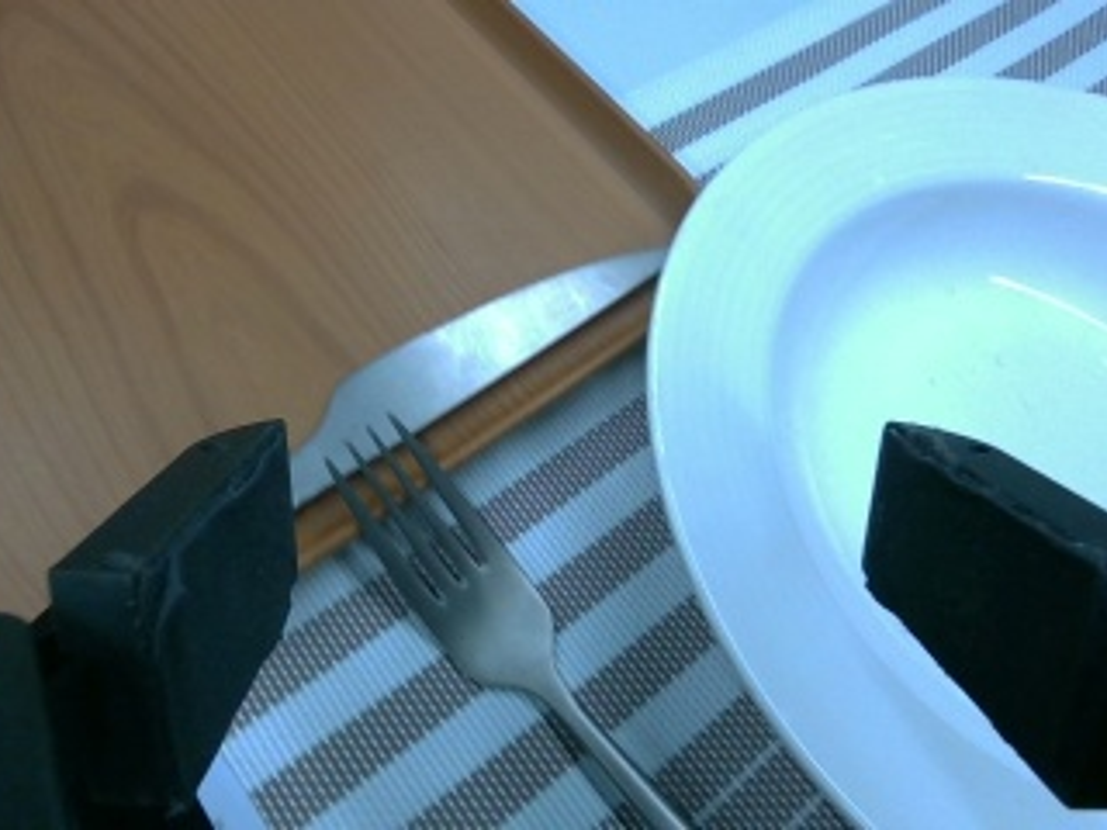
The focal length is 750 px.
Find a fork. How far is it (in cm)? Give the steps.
Location: (458, 575)
Edge pixels: (465, 673), (548, 612)
Size in pixels = √((548 − 465)² + (673 − 612)²) = 103 px
True size ≈ 2.2 cm
Depth = focal length × true size ÷ size in pixels = 750 × 2.2 ÷ 103 = 16.0 cm
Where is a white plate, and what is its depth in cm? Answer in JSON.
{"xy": [959, 257], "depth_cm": 20.3}
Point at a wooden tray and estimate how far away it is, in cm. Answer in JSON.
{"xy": [140, 205], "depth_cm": 19.8}
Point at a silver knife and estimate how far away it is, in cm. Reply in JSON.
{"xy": [437, 371], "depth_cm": 18.0}
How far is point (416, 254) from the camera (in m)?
0.199
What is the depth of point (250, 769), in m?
0.149
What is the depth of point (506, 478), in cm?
17.9
